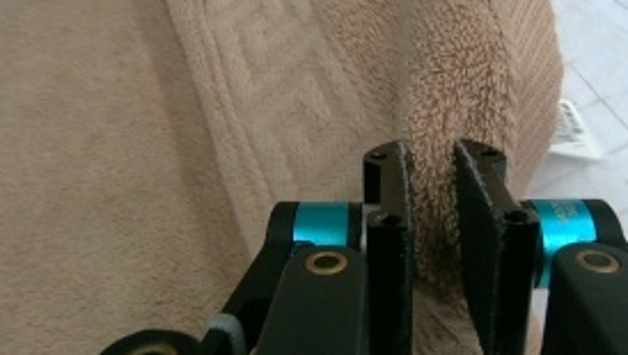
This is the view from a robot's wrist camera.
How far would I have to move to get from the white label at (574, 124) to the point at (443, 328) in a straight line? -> 10.9 centimetres
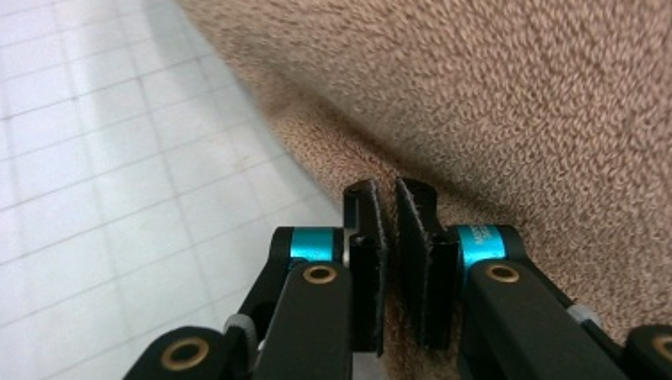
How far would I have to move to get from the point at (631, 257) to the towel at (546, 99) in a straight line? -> 4.0 centimetres
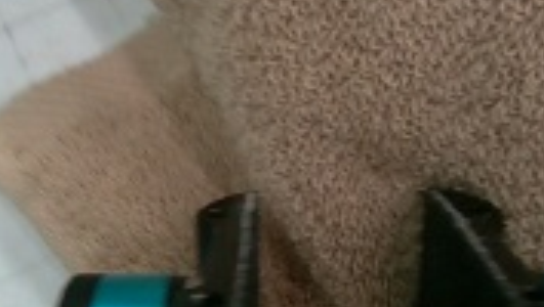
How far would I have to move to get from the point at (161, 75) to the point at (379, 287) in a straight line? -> 6.4 centimetres
